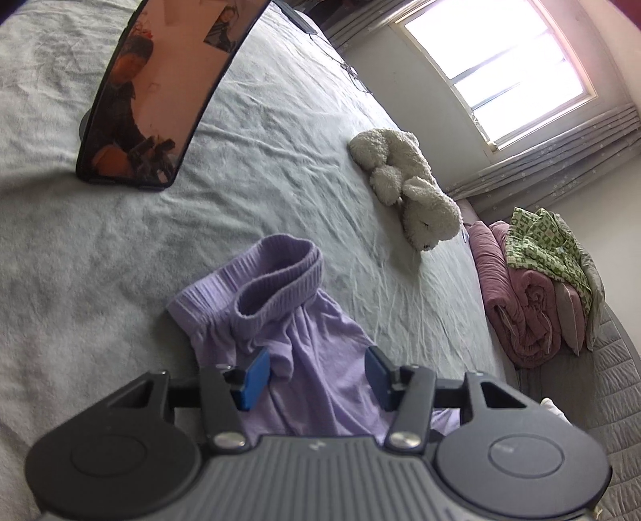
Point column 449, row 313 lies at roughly 0.592 m from the camera.
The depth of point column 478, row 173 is 2.043 m.
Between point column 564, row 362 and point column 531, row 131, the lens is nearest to point column 564, row 362.
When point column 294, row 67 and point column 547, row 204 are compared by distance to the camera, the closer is point column 294, row 67.
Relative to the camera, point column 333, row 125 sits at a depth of 0.520 m.
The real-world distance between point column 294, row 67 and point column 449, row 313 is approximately 0.654 m.
